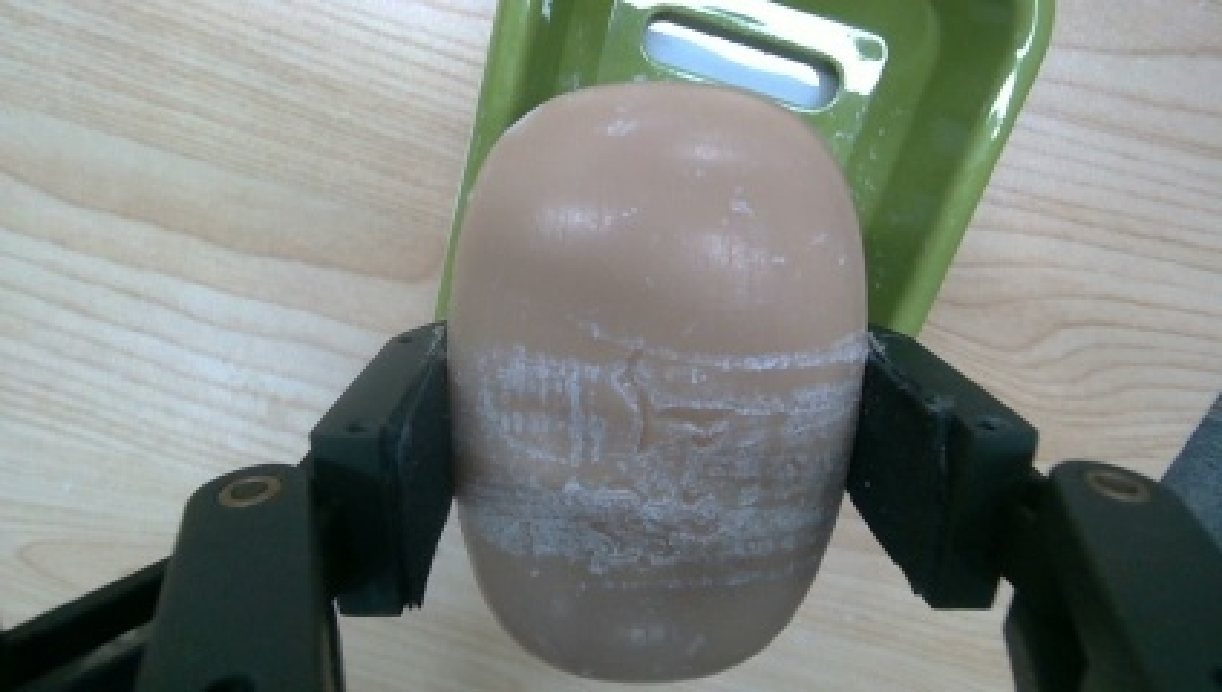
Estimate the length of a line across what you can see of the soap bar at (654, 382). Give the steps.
Actual size ~ 5.4 cm
Edge pixels: (451, 382), (860, 382)
Size in the image = 860 - 451 = 409 px
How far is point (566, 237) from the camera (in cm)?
7.0
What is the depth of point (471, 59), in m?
0.135
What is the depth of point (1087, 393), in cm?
16.4
